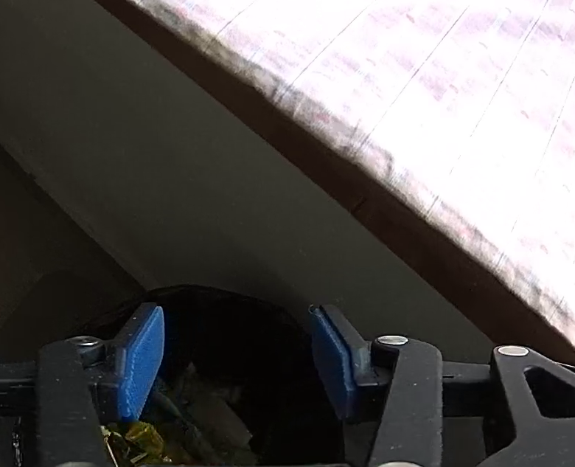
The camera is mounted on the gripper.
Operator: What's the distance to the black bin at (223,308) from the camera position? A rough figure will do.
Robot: 50 cm
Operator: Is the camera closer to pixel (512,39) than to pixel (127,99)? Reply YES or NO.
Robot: YES
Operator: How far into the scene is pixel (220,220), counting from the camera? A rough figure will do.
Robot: 49 cm
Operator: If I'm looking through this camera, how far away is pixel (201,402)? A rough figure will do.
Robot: 59 cm
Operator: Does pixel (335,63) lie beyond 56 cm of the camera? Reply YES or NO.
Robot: NO
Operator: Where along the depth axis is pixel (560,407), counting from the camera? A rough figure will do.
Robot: 9 cm
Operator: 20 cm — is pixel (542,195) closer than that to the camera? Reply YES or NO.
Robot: NO
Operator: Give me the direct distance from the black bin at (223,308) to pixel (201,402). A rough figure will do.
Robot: 16 cm
